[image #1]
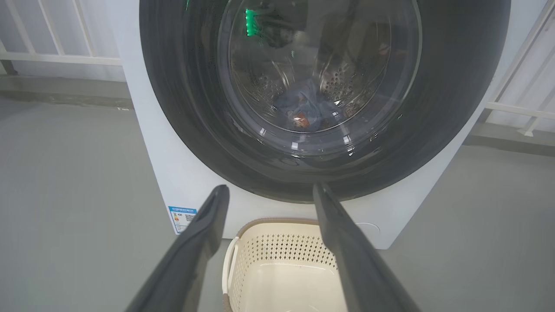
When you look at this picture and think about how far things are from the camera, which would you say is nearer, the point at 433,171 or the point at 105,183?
point at 433,171
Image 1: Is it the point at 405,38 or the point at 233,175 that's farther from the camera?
point at 233,175
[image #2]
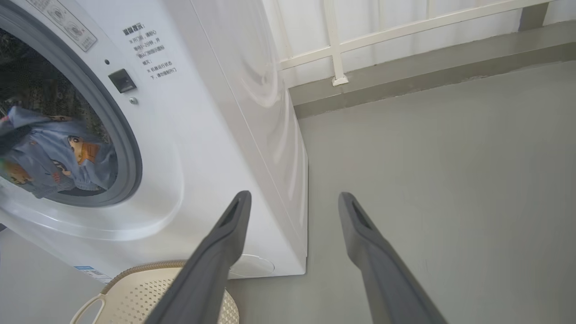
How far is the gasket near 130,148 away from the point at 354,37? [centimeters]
86.9
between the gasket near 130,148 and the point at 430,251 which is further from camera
point at 430,251
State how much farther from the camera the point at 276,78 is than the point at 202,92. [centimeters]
27.0
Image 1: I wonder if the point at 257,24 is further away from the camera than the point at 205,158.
No.
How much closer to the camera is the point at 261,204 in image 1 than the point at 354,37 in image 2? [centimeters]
40.0
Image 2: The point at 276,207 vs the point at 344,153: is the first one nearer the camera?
Yes.
